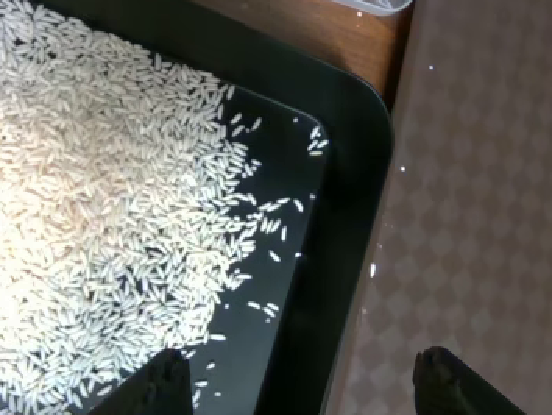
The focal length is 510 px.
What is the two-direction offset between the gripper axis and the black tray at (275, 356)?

Left: 1.0 cm, down: 9.5 cm.

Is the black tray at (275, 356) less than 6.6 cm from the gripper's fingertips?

No.

